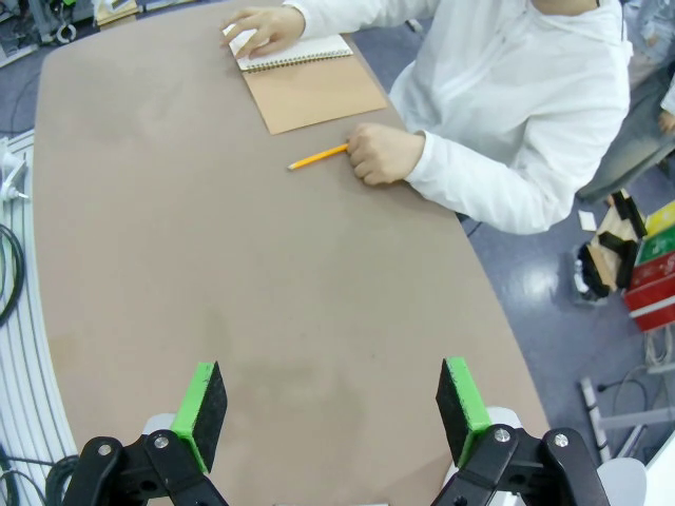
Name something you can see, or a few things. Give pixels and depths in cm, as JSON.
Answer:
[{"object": "yellow pencil", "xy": [316, 156], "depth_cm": 53.0}]

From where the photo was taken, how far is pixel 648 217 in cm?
204.3

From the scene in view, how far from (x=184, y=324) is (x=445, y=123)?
0.51 m

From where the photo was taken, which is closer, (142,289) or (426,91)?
(142,289)

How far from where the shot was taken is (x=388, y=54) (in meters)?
1.92

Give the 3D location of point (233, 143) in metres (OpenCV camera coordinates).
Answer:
(-0.149, -0.169, 0.519)

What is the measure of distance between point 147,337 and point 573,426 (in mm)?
1820

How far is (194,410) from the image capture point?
10.3 cm

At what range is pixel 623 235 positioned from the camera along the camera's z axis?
187.2 cm

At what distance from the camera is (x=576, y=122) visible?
1.446 ft

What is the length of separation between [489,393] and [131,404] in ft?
1.50

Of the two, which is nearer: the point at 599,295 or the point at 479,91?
the point at 479,91

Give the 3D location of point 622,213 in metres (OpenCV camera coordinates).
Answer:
(1.778, -0.302, 1.907)

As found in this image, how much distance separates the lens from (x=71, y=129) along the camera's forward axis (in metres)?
0.47

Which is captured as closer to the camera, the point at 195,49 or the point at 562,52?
the point at 562,52

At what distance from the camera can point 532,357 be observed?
59.87 inches

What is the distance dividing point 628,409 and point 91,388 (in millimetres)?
2291

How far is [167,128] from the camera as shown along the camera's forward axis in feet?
1.67
